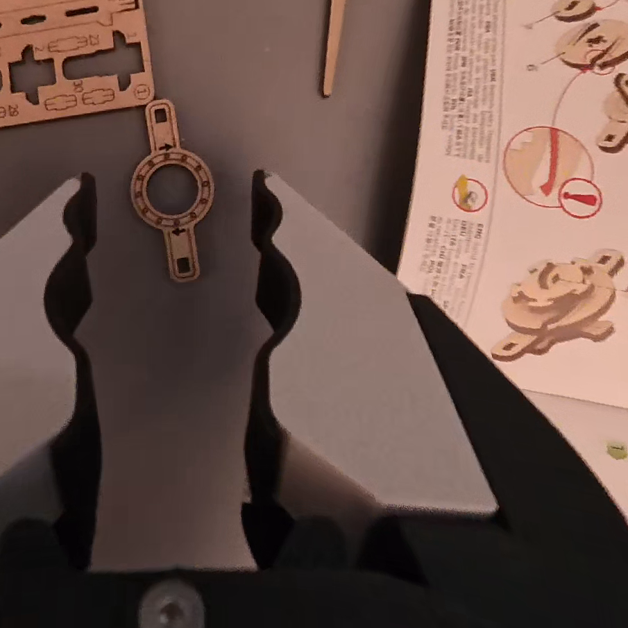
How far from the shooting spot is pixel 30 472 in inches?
2.54

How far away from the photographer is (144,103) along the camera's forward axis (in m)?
0.15

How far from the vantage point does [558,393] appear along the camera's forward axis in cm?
17.6

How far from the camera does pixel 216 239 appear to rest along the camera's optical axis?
0.526 ft

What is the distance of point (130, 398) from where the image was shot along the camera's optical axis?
0.16m

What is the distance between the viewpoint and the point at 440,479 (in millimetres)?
75

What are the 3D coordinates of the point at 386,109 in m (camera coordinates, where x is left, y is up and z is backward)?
(-0.019, 0.062, -0.168)

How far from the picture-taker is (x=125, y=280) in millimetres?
156

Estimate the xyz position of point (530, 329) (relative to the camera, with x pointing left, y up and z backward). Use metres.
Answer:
(-0.052, -0.002, -0.164)

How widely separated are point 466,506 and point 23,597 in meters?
0.05

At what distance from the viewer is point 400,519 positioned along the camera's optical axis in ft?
0.23

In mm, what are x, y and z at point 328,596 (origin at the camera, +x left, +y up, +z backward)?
(0, -25, -58)

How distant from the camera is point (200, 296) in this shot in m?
0.16
